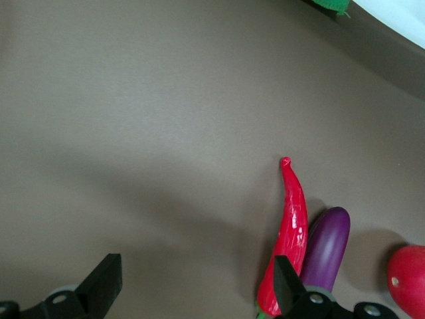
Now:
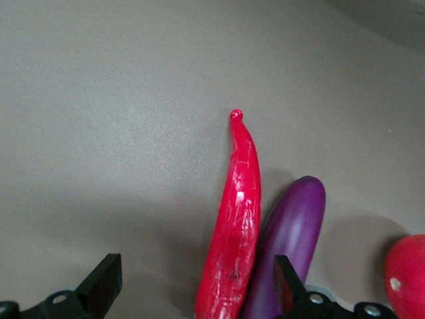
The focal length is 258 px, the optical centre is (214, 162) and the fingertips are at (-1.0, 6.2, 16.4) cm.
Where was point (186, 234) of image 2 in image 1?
[250, 248]
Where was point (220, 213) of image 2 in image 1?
[279, 239]
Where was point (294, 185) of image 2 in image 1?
[328, 214]
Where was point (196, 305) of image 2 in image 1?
[259, 297]
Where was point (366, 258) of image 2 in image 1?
[375, 260]
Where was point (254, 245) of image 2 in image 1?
[302, 260]
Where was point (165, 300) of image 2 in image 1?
[234, 291]
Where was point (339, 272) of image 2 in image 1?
[354, 271]
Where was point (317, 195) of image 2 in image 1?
[344, 221]
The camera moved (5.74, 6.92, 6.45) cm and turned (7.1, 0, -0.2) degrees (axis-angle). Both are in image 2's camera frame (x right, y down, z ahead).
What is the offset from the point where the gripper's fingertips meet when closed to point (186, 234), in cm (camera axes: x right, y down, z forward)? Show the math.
Match in image 1: (250, 248)
Lens distortion: small
With the camera's turn undone = (250, 248) rotated by (-7.1, 0, 0.2) degrees = (251, 285)
Parallax in x = 251 − 186 = 65 px
Pixels from centre = 251 − 214 = 37 px
Depth = (focal length × move right − pixels from centre × move ahead) / parallax = (258 × 5.74 − 37 × 6.45) / 65 = (1480.92 − 238.65) / 65 = 1242.27 / 65 = 19.1 cm
Right of the camera = (x − centre x) × depth / focal length = (186 − 214) × 19.1 / 258 = -2.1 cm
Down from the camera = (y − centre y) × depth / focal length = (234 − 162) × 19.1 / 258 = 5.3 cm
Offset = (right, down, depth) − fingertips = (-2.1, 5.3, 19.1) − (-1.0, 6.2, 16.4) = (-1.1, -0.9, 2.7) cm
Between the fingers? no
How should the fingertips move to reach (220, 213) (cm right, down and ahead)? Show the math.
Match in image 1: (279, 239)
Lens distortion: small
With the camera's turn undone = (279, 239) rotated by (-7.1, 0, 0.2) degrees = (282, 276)
Parallax in y = 276 − 213 = 63 px
Pixels from centre = 276 − 162 = 114 px
Depth = (focal length × move down − pixels from centre × move ahead) / parallax = (258 × 6.92 − 114 × 6.45) / 63 = (1785.36 − 735.3) / 63 = 1050.06 / 63 = 16.7 cm
Right of the camera = (x − centre x) × depth / focal length = (220 − 214) × 16.7 / 258 = 0.4 cm
Down from the camera = (y − centre y) × depth / focal length = (213 − 162) × 16.7 / 258 = 3.3 cm
Offset = (right, down, depth) − fingertips = (0.4, 3.3, 16.7) − (-1.0, 6.2, 16.4) = (1.4, -2.9, 0.3) cm
Between the fingers? no
